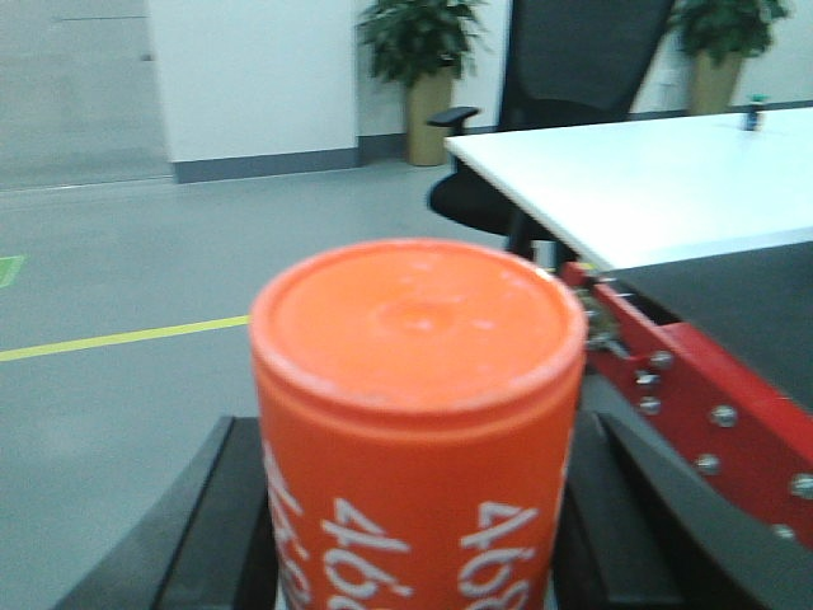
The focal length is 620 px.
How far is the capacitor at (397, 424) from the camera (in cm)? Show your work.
Physical size ~ 4.0 cm
Edges: (261, 424), (573, 424)
Size in pixels = 573 - 261 = 312 px
Depth = focal length * physical size / size in pixels = 620 * 4.0 / 312 = 7.9 cm
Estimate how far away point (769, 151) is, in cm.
131.5
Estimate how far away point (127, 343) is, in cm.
223.9
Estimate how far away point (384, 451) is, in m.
0.071
